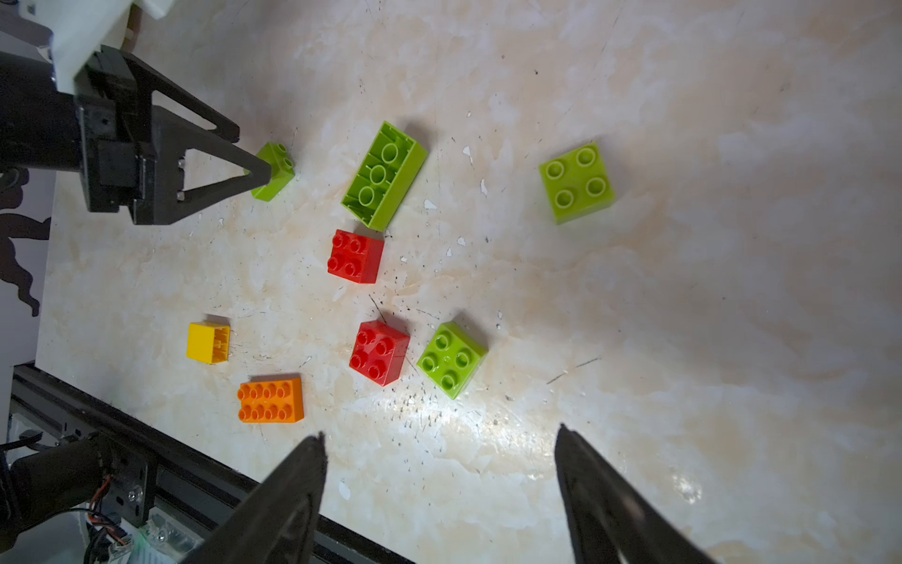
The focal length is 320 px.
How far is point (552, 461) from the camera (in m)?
0.189
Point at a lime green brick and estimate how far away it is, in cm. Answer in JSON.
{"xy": [452, 355], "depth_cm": 19.6}
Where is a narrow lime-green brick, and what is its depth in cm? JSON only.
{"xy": [396, 155], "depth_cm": 23.0}
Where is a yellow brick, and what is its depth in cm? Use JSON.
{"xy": [208, 335], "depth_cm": 29.7}
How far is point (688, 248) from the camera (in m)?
0.169
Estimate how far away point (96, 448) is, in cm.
35.4
